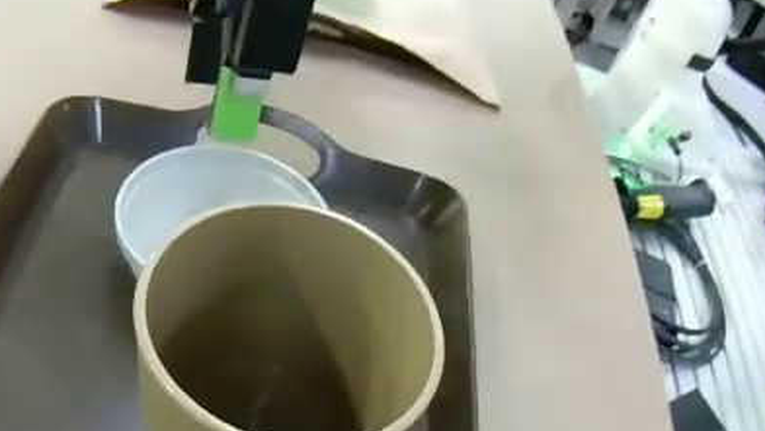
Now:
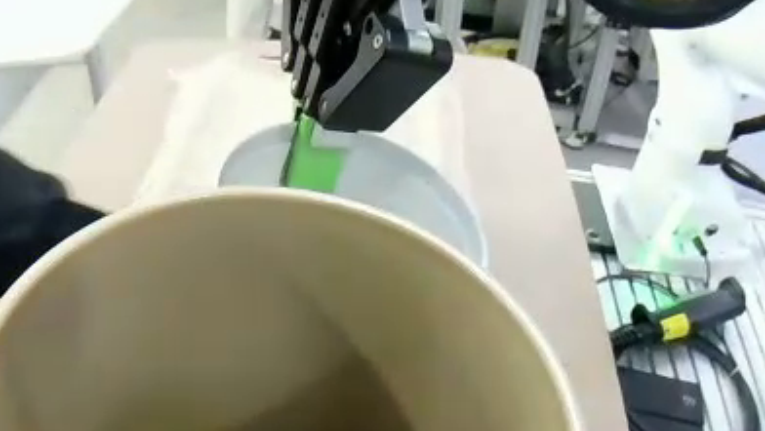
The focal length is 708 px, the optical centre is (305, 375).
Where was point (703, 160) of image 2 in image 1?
[691, 64]
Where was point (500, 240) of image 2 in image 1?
[503, 70]
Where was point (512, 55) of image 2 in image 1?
out of view
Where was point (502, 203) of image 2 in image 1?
[504, 43]
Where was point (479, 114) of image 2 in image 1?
out of view
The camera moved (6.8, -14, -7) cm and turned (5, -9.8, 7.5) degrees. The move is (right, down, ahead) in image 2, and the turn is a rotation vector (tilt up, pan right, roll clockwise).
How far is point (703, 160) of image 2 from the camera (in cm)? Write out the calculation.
Same point in image 1: (691, 64)
Lens distortion: too large to triangulate
Depth ≈ 79.7 cm
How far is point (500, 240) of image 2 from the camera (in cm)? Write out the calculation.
Same point in image 1: (503, 70)
Lens distortion: too large to triangulate
Depth ≈ 69.6 cm
